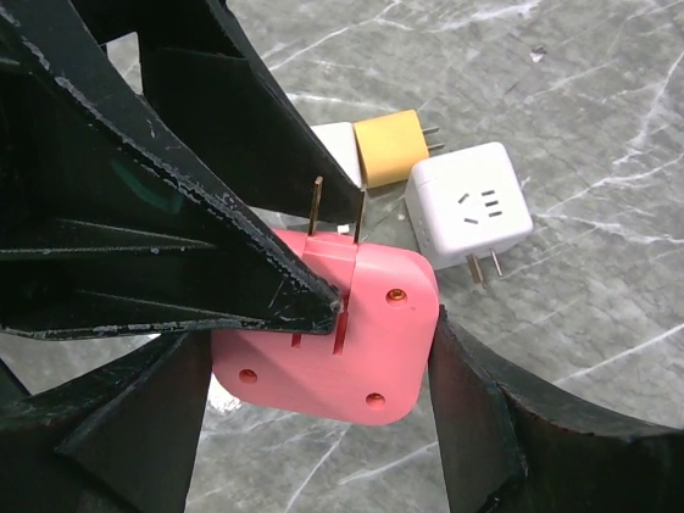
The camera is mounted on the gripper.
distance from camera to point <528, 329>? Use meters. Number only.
0.309
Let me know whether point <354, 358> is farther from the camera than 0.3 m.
no
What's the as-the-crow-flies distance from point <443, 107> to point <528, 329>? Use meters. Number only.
0.165
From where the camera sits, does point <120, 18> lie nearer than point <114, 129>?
no
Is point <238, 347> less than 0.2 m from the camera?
yes
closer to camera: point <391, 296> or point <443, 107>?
point <391, 296>
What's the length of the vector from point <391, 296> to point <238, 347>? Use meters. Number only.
0.048
